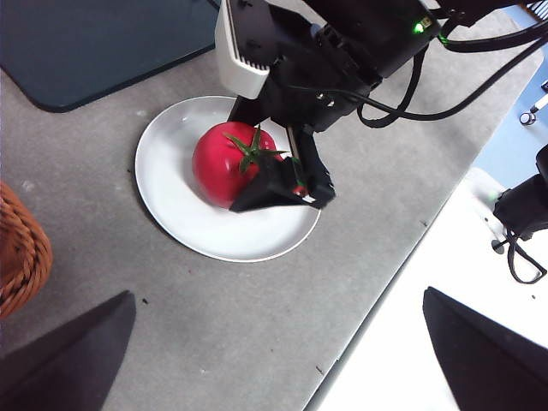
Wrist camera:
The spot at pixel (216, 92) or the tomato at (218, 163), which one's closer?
tomato at (218, 163)

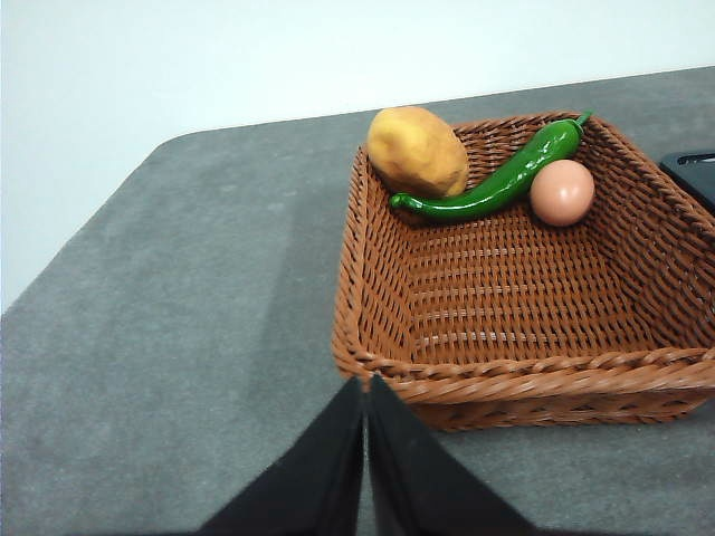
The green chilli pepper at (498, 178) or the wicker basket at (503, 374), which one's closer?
wicker basket

